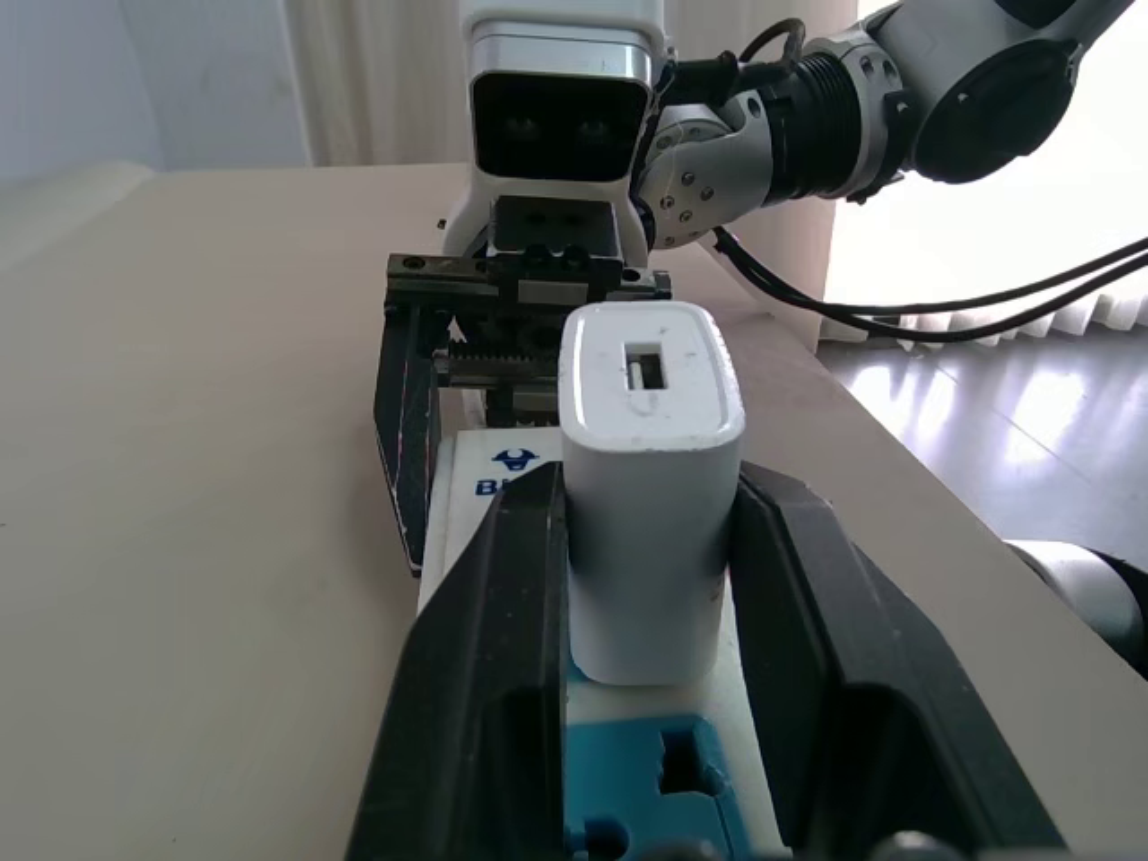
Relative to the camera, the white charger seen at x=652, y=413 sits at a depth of 89 millimetres.
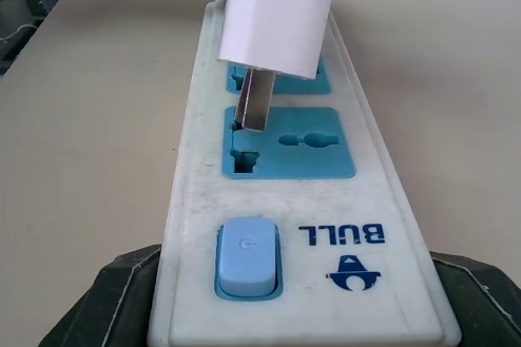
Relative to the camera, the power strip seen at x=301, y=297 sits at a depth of 77 millimetres.
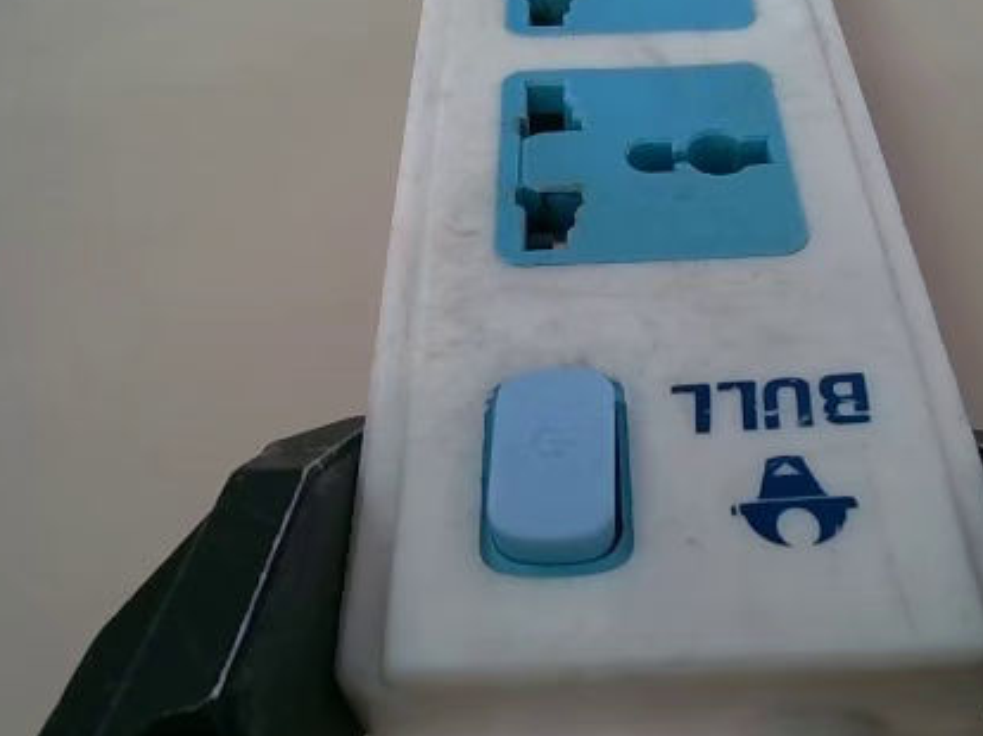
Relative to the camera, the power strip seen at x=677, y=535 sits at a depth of 77 millimetres.
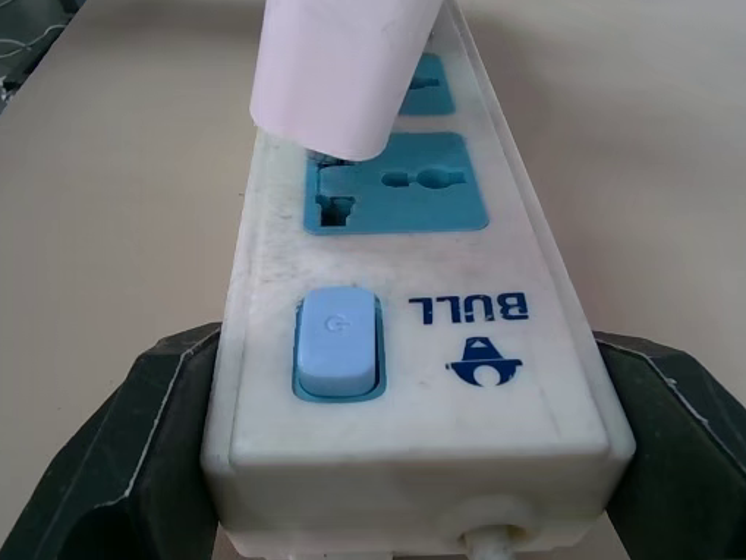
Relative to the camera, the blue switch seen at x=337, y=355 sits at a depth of 78 millimetres.
